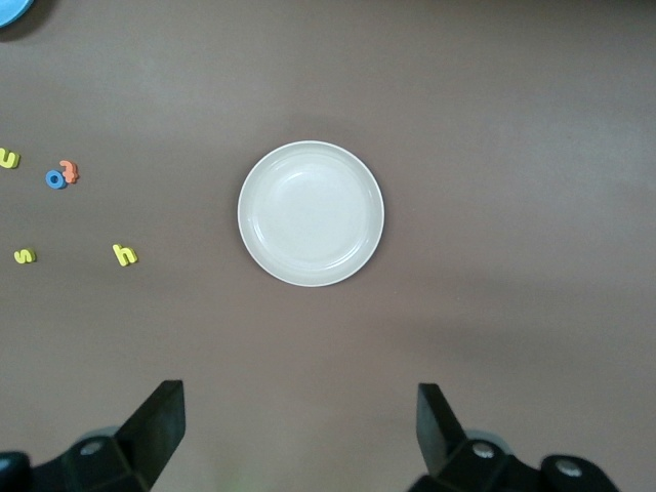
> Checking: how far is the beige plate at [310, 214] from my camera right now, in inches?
21.9 in.
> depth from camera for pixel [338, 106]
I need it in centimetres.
53.3 cm.
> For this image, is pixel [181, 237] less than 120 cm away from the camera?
Yes.
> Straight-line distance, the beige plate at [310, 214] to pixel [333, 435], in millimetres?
355 mm.
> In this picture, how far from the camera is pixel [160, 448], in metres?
0.128 m.
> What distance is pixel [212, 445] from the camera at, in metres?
0.644 m.
